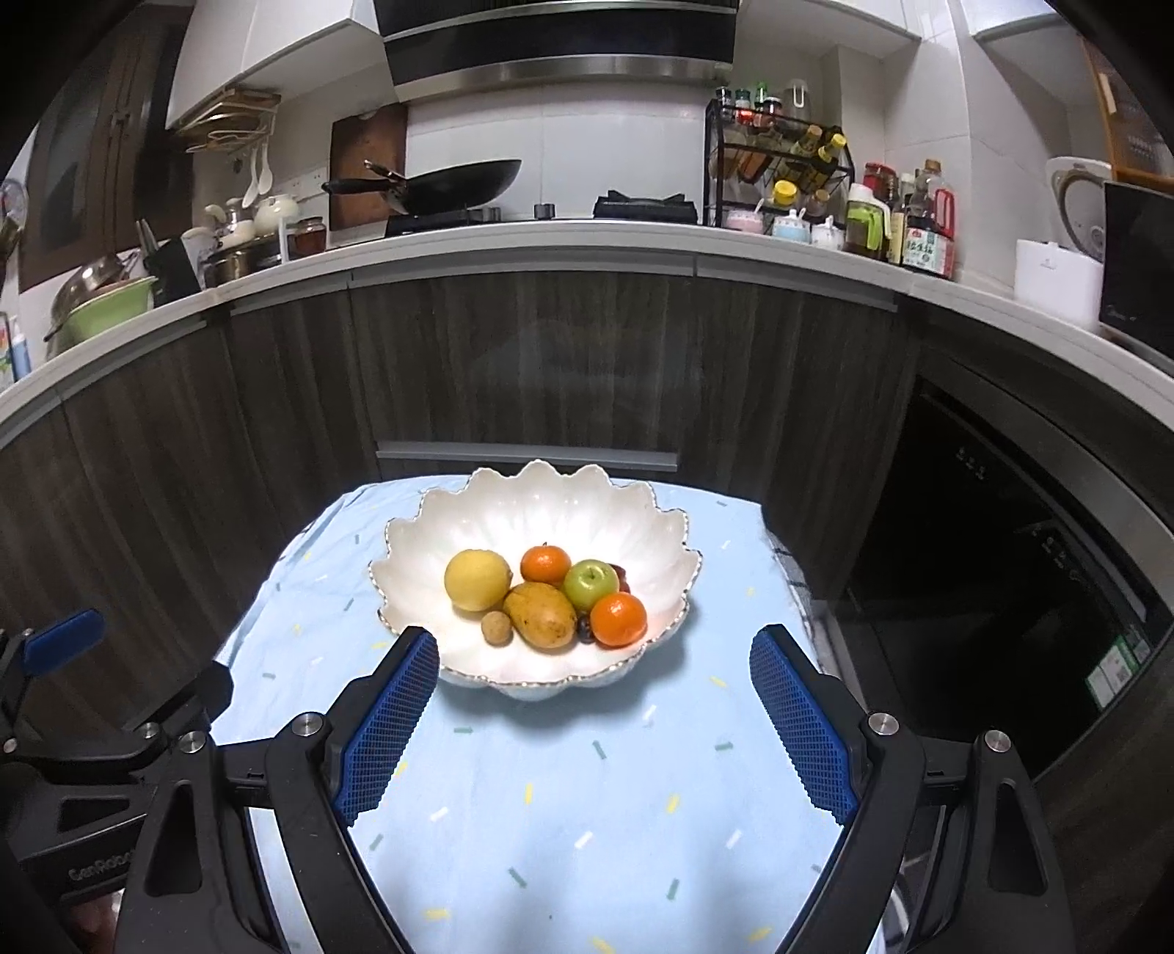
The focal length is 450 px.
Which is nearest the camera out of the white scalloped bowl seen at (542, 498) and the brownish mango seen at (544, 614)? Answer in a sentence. Depth-wise, of the white scalloped bowl seen at (542, 498) and the brownish mango seen at (544, 614), the nearer is the brownish mango.
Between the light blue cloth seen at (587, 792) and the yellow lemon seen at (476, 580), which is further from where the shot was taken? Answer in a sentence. Ranking the yellow lemon seen at (476, 580) and the light blue cloth seen at (587, 792) by depth, the farther comes out as the yellow lemon.
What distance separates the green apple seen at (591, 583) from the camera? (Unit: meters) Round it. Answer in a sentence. The green apple seen at (591, 583) appears at a camera distance of 0.37m.
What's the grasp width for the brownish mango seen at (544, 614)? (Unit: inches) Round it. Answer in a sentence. For the brownish mango seen at (544, 614), the width is 2in.
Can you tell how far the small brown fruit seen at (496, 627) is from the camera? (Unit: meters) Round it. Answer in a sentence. From the lens, the small brown fruit seen at (496, 627) is about 0.36m away.
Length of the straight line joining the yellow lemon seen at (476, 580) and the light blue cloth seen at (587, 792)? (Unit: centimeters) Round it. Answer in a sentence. The light blue cloth seen at (587, 792) lies at a distance from the yellow lemon seen at (476, 580) of about 19cm.
